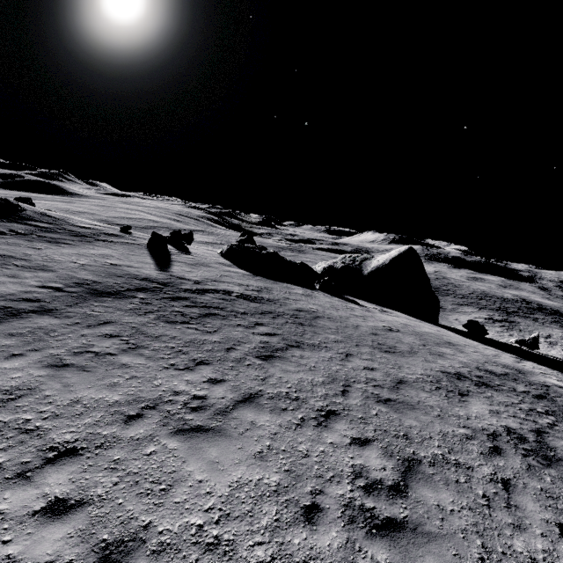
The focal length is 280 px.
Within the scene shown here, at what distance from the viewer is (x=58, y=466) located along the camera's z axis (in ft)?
15.8

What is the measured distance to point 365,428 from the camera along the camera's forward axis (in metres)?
7.31

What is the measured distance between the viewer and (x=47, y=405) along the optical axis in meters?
6.07

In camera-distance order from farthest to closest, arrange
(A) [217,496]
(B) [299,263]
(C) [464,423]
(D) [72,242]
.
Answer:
(B) [299,263]
(D) [72,242]
(C) [464,423]
(A) [217,496]

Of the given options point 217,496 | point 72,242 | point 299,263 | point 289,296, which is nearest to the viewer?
point 217,496

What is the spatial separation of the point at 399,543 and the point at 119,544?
4.36 meters

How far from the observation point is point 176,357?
8.84 meters

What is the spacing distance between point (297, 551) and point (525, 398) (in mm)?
11424

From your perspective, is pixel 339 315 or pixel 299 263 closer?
pixel 339 315

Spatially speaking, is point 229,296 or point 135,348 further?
point 229,296

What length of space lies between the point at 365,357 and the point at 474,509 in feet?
20.1

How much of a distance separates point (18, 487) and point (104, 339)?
5134 mm

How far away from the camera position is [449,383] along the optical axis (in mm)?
10805

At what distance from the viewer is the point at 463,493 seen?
234 inches

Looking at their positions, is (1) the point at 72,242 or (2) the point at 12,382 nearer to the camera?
(2) the point at 12,382

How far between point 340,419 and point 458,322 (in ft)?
156

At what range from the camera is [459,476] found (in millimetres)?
6359

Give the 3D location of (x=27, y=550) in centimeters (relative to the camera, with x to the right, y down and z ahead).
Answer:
(-332, 351, 368)

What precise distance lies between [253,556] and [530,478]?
22.6 feet

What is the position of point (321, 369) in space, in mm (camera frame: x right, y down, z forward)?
(1406, 3075, 9891)

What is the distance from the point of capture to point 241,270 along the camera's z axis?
77.1 ft

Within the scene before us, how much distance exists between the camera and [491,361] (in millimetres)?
14930

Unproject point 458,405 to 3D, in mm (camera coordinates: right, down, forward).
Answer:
(5898, 4113, 9367)
